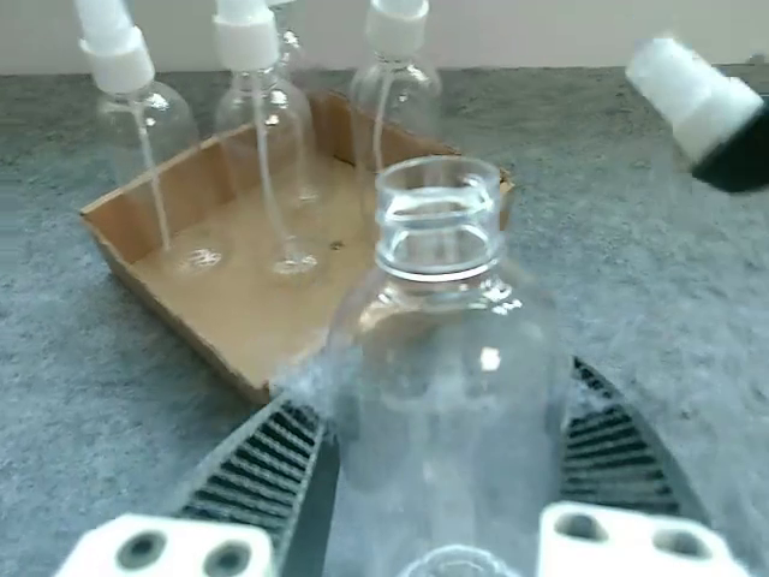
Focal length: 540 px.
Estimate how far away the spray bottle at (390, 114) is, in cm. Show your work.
Actual size ≈ 3.8 cm
Endpoints: (353, 114), (439, 114)
Size in pixels = 439 - 353 = 86 px
Depth = focal length × actual size / size in pixels = 540 × 3.8 / 86 = 23.9 cm
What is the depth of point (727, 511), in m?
0.196
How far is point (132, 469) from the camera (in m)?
0.219
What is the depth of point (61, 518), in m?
0.207
